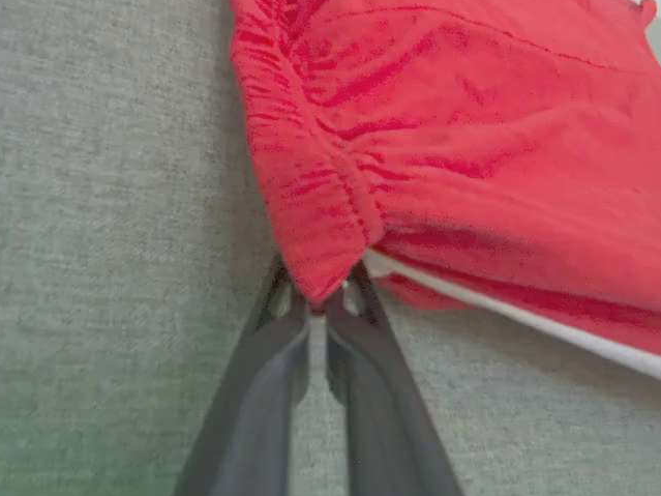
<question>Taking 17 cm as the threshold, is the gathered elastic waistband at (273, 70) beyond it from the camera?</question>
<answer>no</answer>
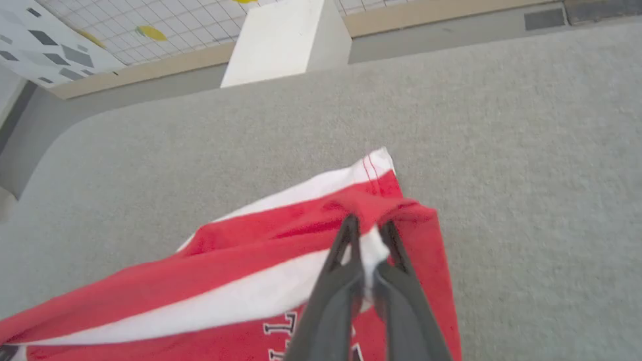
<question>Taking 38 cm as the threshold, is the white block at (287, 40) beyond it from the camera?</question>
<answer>yes</answer>
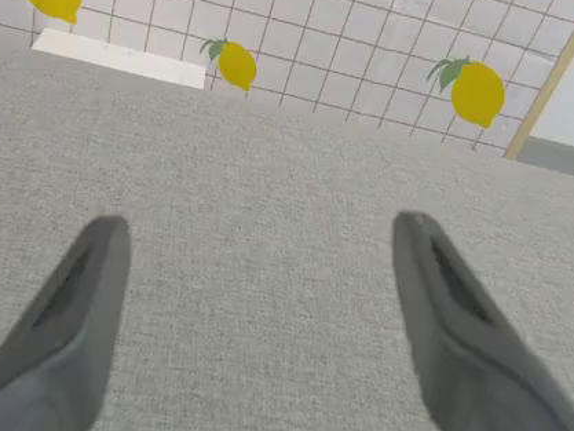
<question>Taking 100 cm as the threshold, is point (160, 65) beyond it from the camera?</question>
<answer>no</answer>
